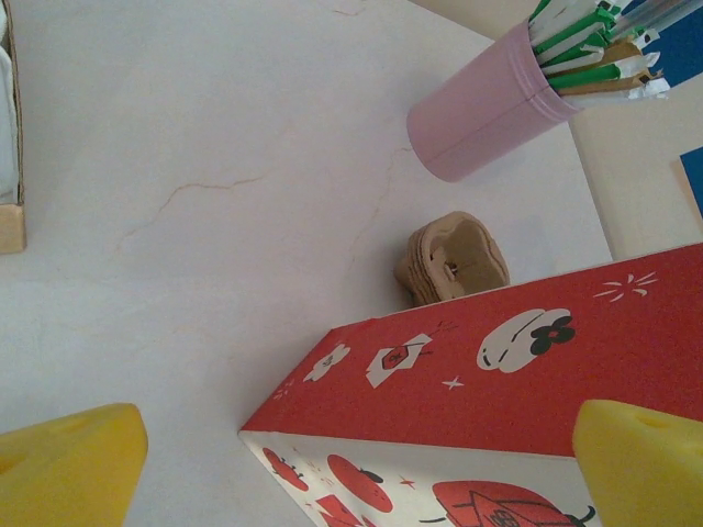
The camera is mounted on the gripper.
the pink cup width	9.4 centimetres
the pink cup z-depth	40.5 centimetres
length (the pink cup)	15.2 centimetres
